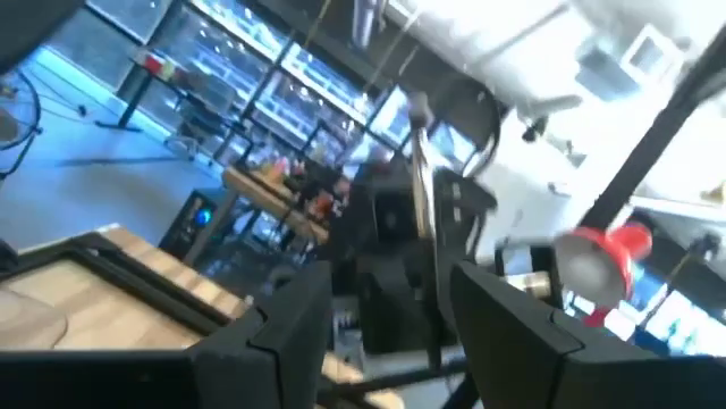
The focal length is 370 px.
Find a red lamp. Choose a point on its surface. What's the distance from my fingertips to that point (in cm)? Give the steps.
Where the fingertips would meet: pixel (399, 272), depth ~ 11.0 cm
Red lamp: pixel (596, 253), depth ~ 54.3 cm
Ahead = object depth - fingertip depth = 54.3 - 11.0 = 43.3 cm
Right of the fingertips ~ 33.4 cm
Down from the fingertips ~ 4.9 cm
Straight-line distance = sqrt(ahead**2 + right**2 + down**2) = sqrt(43.3**2 + 33.4**2 + 4.9**2) = 54.9 cm
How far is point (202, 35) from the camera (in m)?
4.18
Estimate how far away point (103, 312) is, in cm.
54.3
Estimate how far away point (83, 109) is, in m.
3.56
